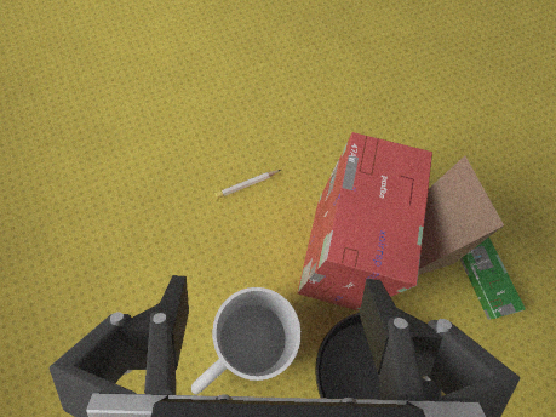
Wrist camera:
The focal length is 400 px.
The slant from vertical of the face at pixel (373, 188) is 90 deg.
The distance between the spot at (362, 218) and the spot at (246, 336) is 7.6 inches.
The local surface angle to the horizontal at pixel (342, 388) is 0 deg.
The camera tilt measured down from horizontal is 69 deg.
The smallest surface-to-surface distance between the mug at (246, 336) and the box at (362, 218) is 1.2 inches.
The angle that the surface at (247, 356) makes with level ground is 0 deg.
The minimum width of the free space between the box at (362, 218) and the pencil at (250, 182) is 2.3 inches.
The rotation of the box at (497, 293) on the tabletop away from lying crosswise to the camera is 74 deg.
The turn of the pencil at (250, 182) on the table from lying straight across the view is 26 deg.
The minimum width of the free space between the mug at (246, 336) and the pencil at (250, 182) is 4.9 inches.
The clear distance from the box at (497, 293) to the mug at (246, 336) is 8.4 inches.
